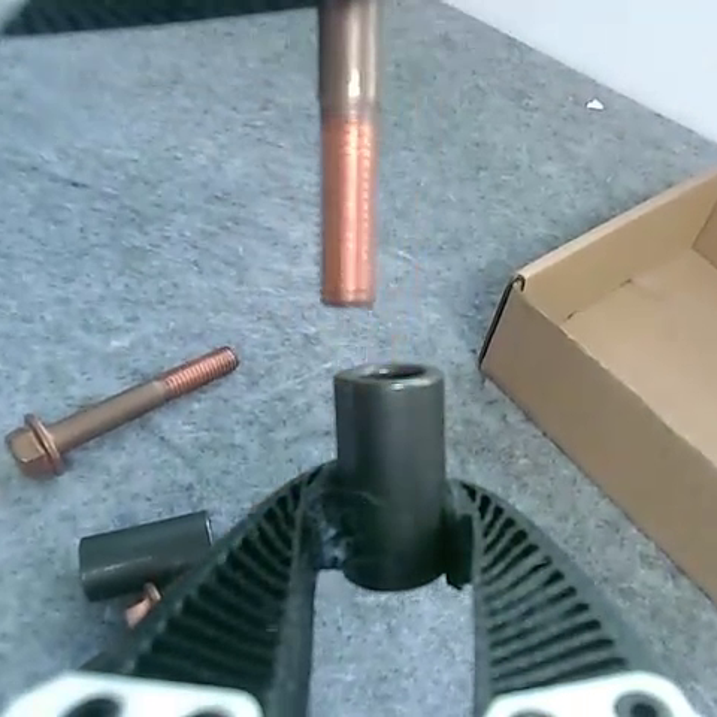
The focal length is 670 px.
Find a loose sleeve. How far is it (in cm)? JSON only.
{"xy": [148, 556], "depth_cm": 18.5}
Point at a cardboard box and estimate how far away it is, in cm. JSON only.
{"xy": [610, 389], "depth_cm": 21.5}
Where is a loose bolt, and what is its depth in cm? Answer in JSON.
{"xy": [118, 407], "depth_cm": 21.5}
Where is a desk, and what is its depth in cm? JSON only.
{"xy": [118, 223], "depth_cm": 27.8}
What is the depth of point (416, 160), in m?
0.349
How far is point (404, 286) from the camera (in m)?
0.289
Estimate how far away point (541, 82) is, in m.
0.431
